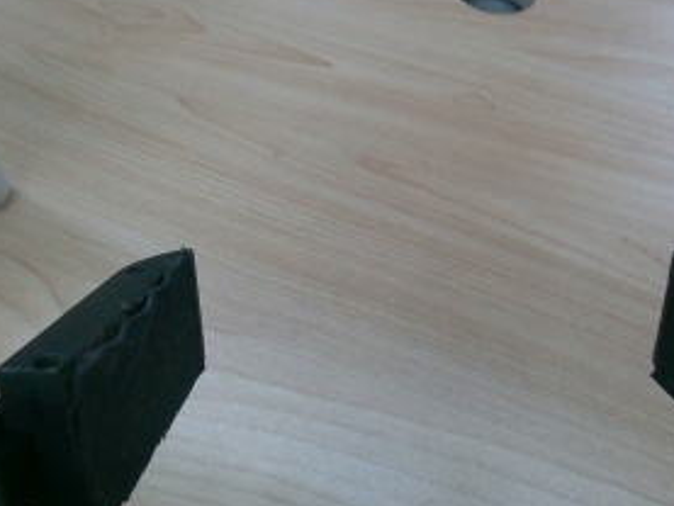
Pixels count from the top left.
If you measured from the camera, would point (575,246) or point (142,52) be closer? -> Point (575,246)
In this picture, how far from the camera is point (602,108)? A rough figure will do. -> 251 millimeters
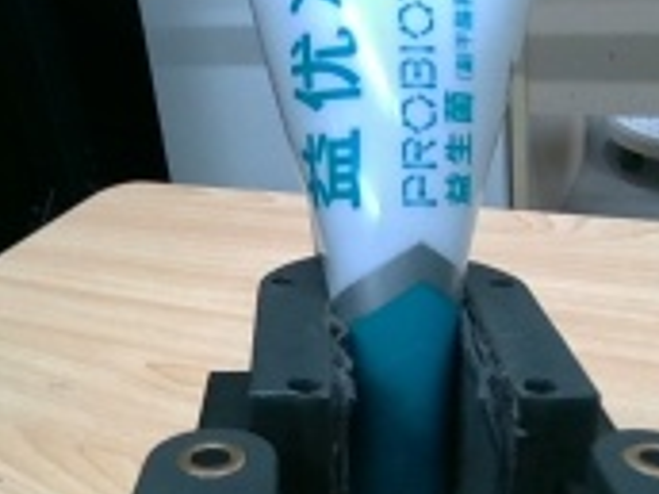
If you measured from the camera, would point (224,247) or point (319,304) be closer? -> Point (319,304)
In this picture, how far from the camera is point (557,63)? A rough figure will do. -> 1347 millimeters
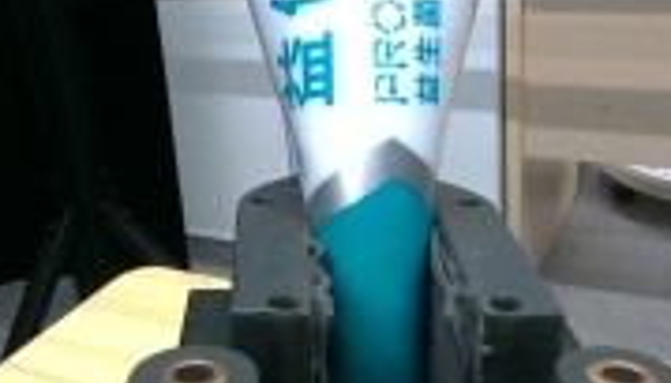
If you measured from the camera, would point (669,174) or point (515,95) be closer? -> Point (515,95)
In this picture, how far from the camera is point (590,332)? A rough figure will do. -> 1496 millimeters
